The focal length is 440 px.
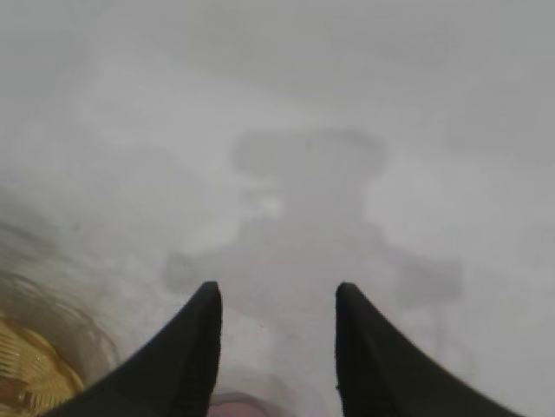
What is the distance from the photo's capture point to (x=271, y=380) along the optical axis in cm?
26.4

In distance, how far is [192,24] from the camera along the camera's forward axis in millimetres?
271

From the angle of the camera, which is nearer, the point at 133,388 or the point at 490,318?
the point at 133,388

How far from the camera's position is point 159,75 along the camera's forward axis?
0.271m

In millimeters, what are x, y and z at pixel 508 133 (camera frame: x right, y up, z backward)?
(132, 38, -259)

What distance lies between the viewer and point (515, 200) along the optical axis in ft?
0.847

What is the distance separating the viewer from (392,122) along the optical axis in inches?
10.34

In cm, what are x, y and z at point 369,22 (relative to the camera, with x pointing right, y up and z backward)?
(5.3, 10.4, -26.4)

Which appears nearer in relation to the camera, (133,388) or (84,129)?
(133,388)

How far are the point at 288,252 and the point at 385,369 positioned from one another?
186mm

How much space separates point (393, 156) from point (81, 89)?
193mm

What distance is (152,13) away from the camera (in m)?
0.272

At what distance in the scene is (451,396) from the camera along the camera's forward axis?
0.071 metres

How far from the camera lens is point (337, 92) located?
26.5cm

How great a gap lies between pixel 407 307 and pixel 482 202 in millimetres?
75

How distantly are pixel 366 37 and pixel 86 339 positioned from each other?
246 millimetres

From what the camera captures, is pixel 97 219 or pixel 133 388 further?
pixel 97 219

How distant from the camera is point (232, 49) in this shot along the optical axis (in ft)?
0.883

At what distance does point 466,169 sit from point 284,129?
10.9cm

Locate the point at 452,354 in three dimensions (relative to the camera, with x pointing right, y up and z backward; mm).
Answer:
(99, -89, -259)

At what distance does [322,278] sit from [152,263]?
0.337 ft
